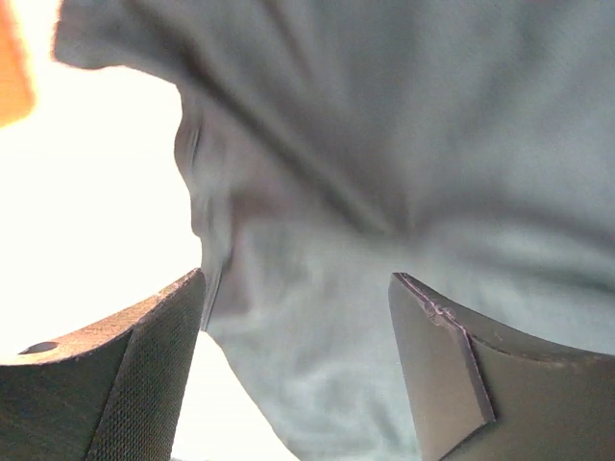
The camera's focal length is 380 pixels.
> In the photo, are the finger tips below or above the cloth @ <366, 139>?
The finger tips appear below the cloth @ <366, 139> in the photo.
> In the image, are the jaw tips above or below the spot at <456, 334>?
In the image, the jaw tips are above the spot at <456, 334>.
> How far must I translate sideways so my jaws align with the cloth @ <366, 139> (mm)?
About 28 millimetres to the right.
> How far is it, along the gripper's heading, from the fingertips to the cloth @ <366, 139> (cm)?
Approx. 4.8 centimetres.
